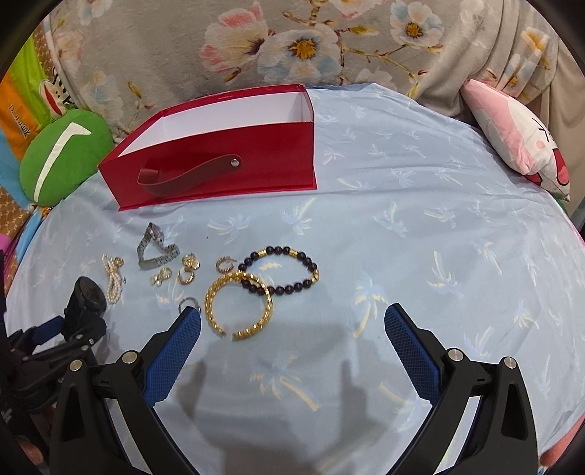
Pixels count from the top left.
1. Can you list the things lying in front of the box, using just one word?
Jewellery
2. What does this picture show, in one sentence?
It shows beaded bracelets and other small jewellery laid out on a pale floral cloth near an open red box, with black gripper fingers in the foreground.
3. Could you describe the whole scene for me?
A pale, floral-patterned surface holds an open red box with a white interior, and several bracelets and small pieces of jewellery are scattered in front of it. Cushions and floral fabric sit around the back, including a green round one on the left and a pink and white one on the right. Black gripper parts reach in from the bottom of the view.
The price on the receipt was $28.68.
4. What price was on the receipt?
The price on the receipt was $28.68.
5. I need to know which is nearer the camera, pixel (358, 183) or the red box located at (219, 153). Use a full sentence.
Of the red box located at (219, 153) and pixel (358, 183), the one nearer the lens is the red box located at (219, 153).
